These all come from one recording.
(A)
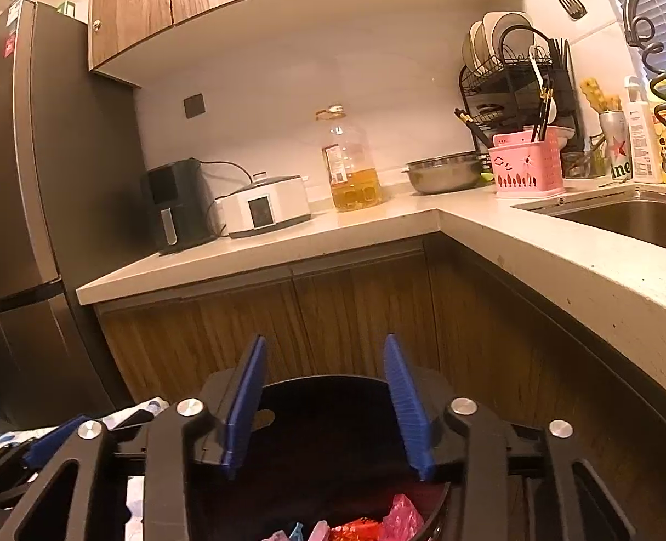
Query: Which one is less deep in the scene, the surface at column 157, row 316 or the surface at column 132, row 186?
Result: The surface at column 157, row 316.
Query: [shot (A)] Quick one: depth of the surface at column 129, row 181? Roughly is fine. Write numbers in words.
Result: One thousand ninety-eight millimetres.
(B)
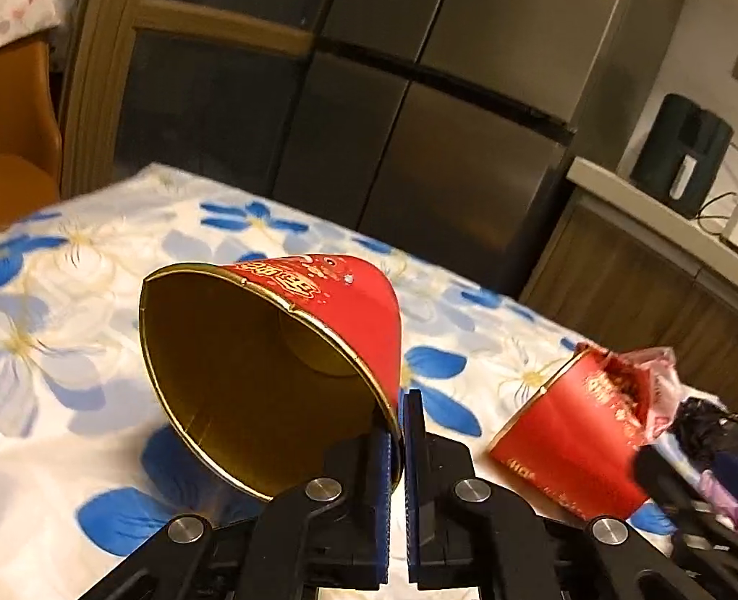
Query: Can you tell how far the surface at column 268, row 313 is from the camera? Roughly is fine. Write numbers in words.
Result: One hundred sixty-eight millimetres.
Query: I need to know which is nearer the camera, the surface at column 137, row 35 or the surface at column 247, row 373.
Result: The surface at column 247, row 373.
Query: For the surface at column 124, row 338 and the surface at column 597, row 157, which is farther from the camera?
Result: The surface at column 597, row 157.
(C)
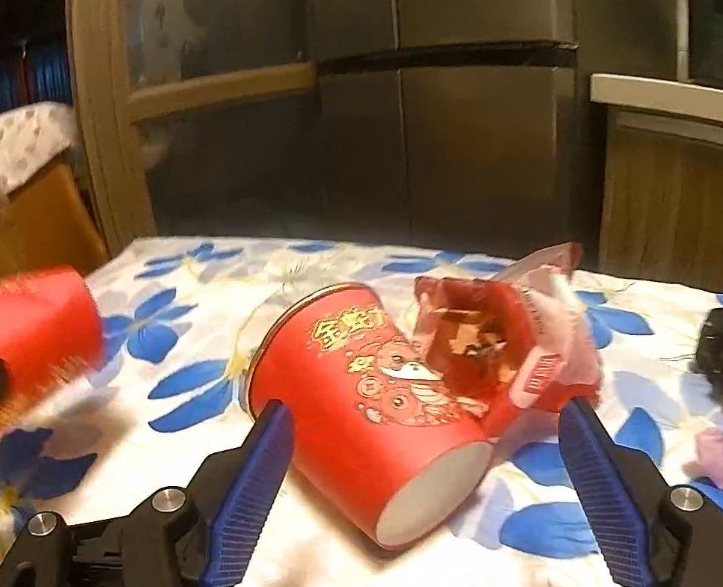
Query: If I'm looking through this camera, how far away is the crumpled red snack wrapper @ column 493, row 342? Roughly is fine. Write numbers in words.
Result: One hundred eighty-five millimetres.
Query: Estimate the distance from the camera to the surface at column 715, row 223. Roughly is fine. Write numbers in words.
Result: Five hundred eighty-four millimetres.
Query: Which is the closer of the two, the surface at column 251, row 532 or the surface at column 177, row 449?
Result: The surface at column 251, row 532.
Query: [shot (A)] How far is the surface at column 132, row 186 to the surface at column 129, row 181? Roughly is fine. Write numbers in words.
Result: Twenty-six millimetres.
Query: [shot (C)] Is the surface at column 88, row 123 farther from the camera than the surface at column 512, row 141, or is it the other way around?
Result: The surface at column 88, row 123.
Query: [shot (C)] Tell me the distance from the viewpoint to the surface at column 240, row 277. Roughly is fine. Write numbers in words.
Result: Three hundred eighty-three millimetres.
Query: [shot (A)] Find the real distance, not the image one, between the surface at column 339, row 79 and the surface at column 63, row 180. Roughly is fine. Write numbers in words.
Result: One thousand seventeen millimetres.
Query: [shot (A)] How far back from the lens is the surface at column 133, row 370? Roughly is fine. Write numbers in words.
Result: Eight hundred forty-two millimetres.
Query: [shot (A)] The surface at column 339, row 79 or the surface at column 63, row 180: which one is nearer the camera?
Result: The surface at column 63, row 180.
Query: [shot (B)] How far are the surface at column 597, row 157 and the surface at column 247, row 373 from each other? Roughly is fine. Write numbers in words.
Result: One thousand forty-six millimetres.
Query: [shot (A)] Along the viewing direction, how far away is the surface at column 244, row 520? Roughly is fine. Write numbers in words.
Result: Two hundred eighty-six millimetres.
